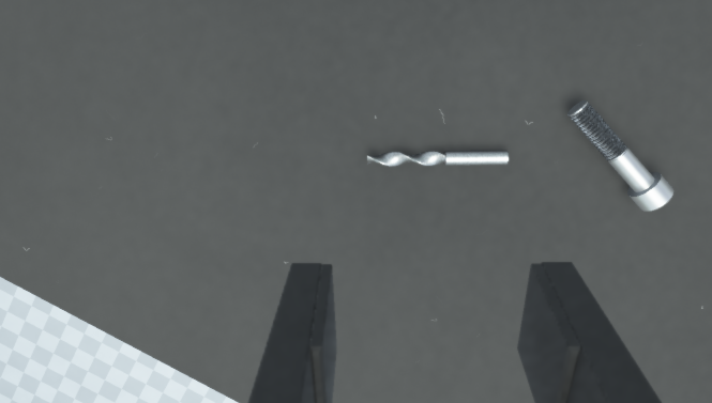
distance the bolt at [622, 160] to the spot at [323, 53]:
137 mm
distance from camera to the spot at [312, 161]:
245 mm
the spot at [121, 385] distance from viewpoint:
1181 mm
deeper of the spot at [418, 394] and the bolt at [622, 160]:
the spot at [418, 394]
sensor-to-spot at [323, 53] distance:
230 mm
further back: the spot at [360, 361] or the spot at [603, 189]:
the spot at [360, 361]
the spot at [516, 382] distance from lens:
268 mm
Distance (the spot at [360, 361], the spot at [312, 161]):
108 mm
